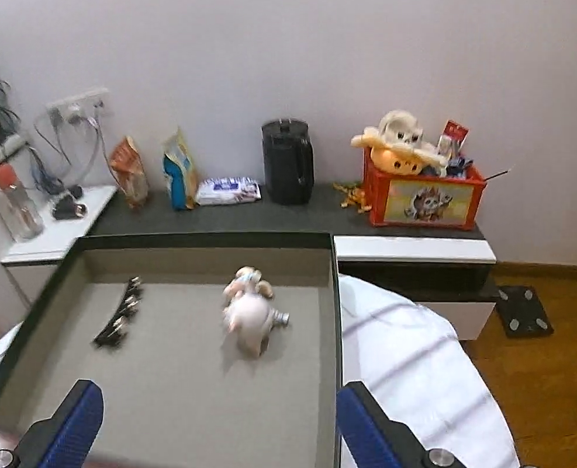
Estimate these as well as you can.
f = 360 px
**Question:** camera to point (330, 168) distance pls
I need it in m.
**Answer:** 1.161 m

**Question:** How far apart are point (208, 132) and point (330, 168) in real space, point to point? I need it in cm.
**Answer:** 39.8 cm

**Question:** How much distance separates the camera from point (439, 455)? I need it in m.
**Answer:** 0.070 m

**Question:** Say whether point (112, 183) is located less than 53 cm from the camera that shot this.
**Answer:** nope

